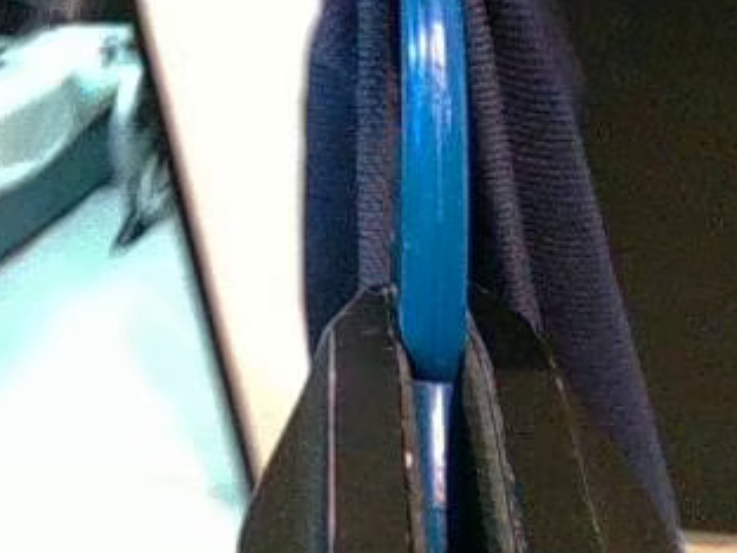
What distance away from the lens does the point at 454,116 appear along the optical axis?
3.60 inches

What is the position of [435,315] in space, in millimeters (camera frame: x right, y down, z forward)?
(6, 3, 88)

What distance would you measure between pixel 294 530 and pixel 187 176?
936mm

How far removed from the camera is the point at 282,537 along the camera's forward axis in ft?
0.236

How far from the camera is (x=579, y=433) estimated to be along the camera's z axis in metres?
0.081

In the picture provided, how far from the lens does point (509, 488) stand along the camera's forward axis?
75 mm

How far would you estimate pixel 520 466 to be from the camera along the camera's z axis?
0.253 ft

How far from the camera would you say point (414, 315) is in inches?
3.49

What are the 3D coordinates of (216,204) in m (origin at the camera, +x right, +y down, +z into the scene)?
(-0.160, -0.077, 0.991)

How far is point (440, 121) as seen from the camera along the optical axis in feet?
0.298

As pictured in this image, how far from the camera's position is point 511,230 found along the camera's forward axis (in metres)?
0.114

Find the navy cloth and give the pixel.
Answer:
(535, 176)
